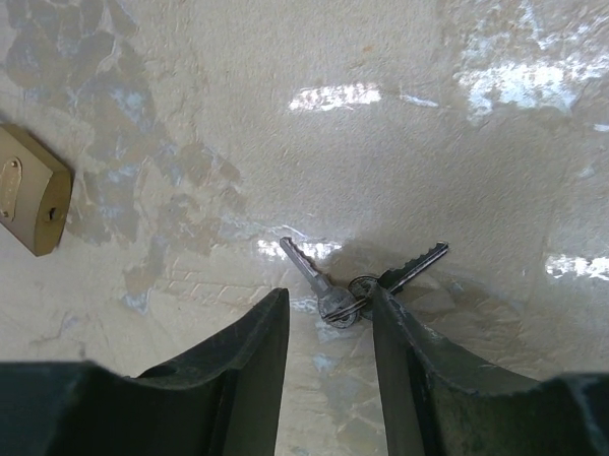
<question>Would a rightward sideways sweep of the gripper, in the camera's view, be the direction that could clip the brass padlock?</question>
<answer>No</answer>
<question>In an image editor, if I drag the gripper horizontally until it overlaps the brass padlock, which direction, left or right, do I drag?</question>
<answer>Left</answer>
